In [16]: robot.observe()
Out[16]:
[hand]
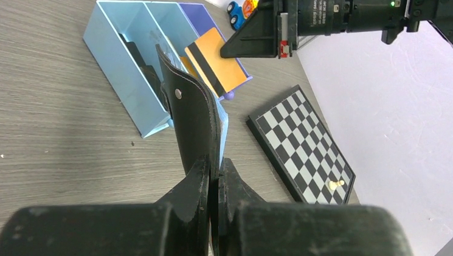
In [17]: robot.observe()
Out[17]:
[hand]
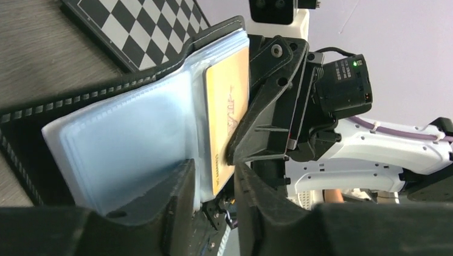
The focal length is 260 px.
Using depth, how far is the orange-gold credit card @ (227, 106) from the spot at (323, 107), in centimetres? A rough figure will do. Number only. 18
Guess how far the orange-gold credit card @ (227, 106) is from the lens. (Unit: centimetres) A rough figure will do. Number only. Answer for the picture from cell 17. 16
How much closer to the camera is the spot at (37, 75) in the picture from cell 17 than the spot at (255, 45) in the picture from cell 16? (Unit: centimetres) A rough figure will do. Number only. 8
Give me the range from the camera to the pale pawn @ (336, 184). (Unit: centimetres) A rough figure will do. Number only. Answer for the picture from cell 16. 65
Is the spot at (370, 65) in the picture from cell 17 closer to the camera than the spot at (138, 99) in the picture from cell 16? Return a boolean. False
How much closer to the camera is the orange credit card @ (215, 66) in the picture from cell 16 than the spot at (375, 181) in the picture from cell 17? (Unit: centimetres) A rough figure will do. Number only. 8
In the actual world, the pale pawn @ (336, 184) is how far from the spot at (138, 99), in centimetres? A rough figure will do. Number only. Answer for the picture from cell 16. 53
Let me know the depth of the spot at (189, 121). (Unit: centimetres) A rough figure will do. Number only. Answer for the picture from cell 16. 14
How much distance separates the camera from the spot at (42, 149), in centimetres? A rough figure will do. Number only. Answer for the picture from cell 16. 27
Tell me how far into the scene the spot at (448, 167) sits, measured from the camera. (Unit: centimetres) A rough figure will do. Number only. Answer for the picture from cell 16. 66
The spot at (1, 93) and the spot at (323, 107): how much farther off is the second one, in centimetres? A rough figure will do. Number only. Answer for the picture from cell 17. 8
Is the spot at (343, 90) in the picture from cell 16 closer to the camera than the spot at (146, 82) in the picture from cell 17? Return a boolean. False
